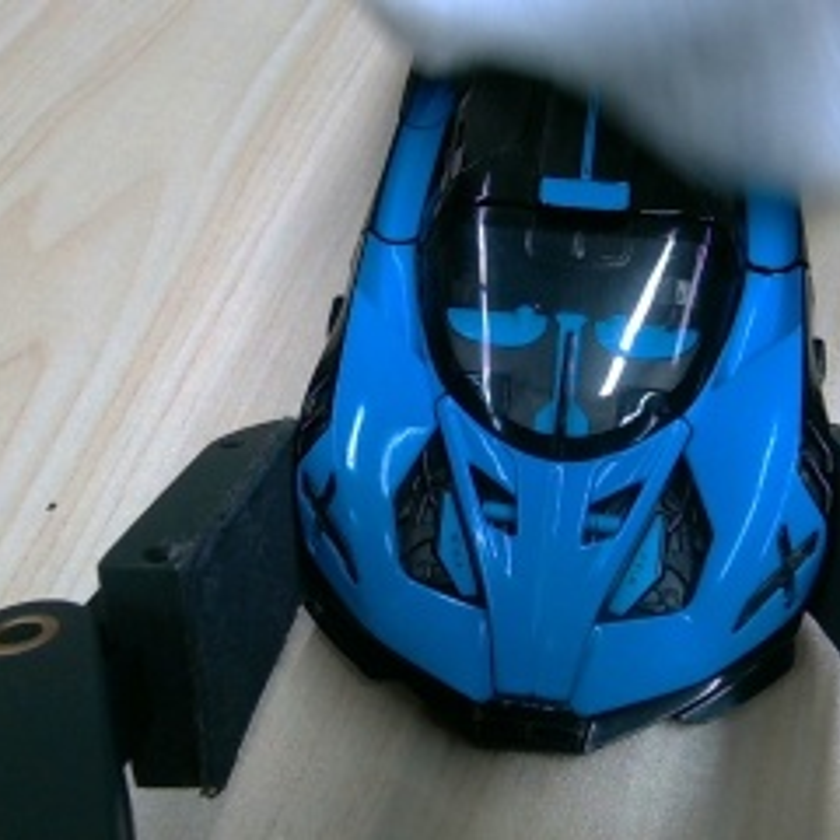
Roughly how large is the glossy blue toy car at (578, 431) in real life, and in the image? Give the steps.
Actual span ≈ 6.9 cm
Opposite edges: (482, 740), (661, 165)
Span in the image = √((661 − 482)² + (740 − 165)²) = 602 px
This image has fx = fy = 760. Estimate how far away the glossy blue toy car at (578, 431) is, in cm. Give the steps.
Distance from the camera = focal length × actual span ÷ span in the image = 760 × 6.9 ÷ 602 = 8.7 cm
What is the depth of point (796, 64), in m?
0.096
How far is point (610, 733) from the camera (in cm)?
8.0
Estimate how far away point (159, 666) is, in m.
0.064
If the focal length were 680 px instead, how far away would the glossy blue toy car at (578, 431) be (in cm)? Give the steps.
Distance from the camera = focal length × actual span ÷ span in the image = 680 × 6.9 ÷ 602 = 7.8 cm
